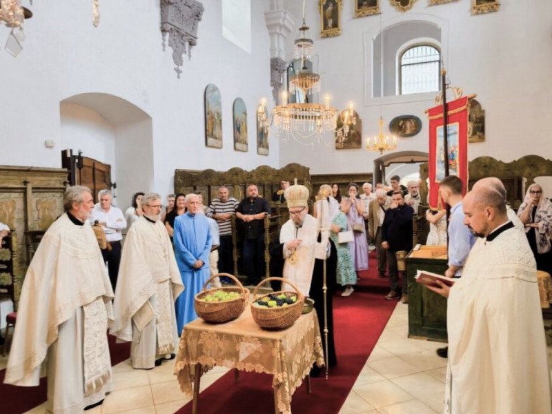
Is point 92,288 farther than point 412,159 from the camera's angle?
No

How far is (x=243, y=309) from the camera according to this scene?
3.15 m

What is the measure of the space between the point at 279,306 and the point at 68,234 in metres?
1.83

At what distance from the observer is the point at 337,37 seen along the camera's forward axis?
44.8ft

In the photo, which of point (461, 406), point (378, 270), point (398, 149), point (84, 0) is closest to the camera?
point (461, 406)

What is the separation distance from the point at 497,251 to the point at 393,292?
4.87m

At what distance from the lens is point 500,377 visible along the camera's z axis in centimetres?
200

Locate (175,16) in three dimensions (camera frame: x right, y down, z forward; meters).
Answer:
(-2.08, -3.96, 8.74)

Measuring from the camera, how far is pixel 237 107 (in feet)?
37.8

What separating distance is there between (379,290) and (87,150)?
5.97m

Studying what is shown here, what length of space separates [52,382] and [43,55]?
4693 mm

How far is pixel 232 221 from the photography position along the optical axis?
25.5ft

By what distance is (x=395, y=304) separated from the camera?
6.36 metres

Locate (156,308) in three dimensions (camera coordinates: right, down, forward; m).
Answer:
(-1.22, 1.04, 4.30)

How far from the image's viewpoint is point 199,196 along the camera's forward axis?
5454mm

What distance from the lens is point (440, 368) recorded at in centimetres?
412

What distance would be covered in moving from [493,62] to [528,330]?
11936 mm

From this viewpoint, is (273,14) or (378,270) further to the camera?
(273,14)

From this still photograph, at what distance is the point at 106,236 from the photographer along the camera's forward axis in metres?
6.49

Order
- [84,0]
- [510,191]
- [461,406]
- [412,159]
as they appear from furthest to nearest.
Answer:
[412,159]
[510,191]
[84,0]
[461,406]

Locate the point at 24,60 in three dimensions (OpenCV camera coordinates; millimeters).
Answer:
(-3401, -1984, 5741)

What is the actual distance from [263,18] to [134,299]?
11.4 meters
